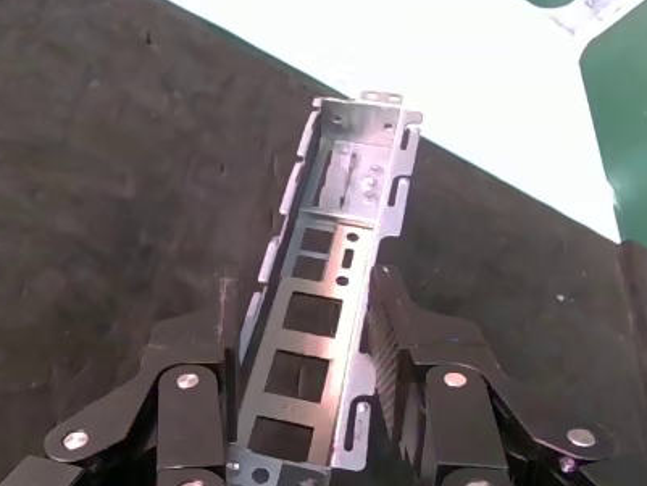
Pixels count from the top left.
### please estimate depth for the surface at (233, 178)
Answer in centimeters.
25.2 cm

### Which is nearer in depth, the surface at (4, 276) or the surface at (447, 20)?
the surface at (4, 276)

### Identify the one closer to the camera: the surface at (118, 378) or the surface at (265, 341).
the surface at (265, 341)

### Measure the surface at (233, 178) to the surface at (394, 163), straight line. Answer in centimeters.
7.7 cm

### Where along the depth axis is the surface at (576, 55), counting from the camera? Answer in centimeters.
74.8 cm

